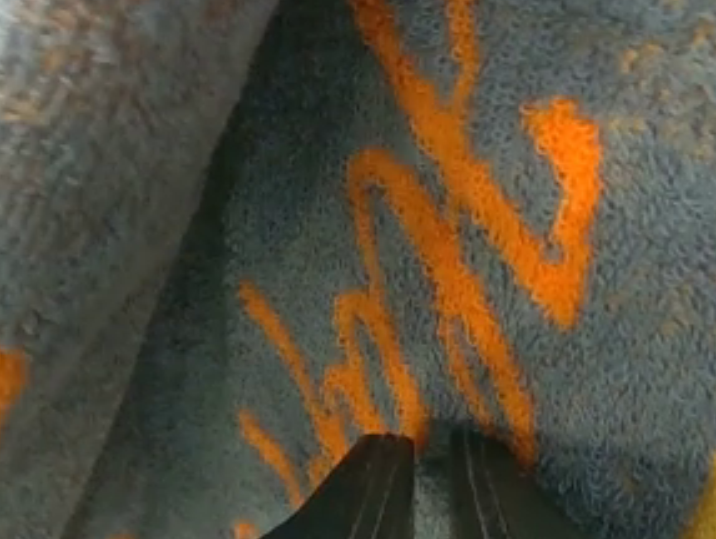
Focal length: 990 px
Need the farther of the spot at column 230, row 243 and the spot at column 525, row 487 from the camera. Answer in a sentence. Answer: I think the spot at column 230, row 243.
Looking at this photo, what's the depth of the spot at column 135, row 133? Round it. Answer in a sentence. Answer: The depth is 0.11 meters.
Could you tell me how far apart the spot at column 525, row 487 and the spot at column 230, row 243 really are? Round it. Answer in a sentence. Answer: They're about 0.07 meters apart.
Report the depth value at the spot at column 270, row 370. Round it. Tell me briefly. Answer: Roughly 0.16 meters.
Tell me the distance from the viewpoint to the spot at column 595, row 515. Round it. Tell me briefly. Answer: Somewhere near 0.12 meters.
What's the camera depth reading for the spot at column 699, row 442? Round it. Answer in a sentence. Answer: The camera is 0.10 meters from the spot at column 699, row 442.
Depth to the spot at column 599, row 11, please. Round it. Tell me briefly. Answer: Depth: 0.10 meters.
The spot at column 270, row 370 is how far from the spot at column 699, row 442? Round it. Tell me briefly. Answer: Estimated: 0.07 meters.
